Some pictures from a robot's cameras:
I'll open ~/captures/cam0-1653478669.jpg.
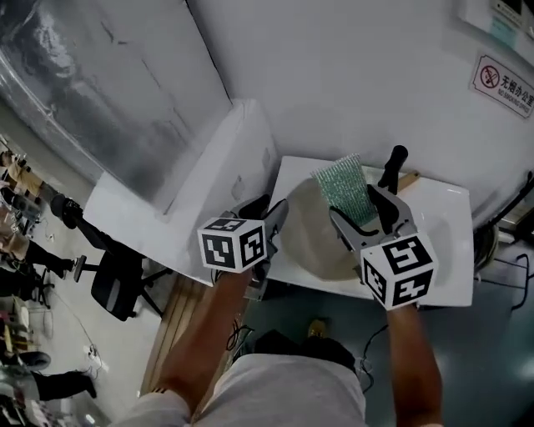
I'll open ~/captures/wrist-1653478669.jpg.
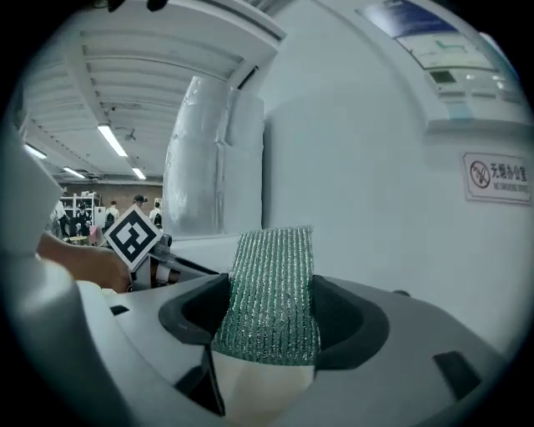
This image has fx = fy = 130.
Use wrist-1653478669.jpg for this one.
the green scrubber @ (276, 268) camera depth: 10 cm
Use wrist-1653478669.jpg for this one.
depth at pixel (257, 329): 7 cm
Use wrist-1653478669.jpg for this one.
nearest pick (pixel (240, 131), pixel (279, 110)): Pixel (240, 131)
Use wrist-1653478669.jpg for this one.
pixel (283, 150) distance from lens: 51 cm
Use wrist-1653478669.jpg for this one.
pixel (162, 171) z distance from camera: 312 cm
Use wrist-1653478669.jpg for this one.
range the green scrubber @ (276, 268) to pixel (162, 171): 468 cm
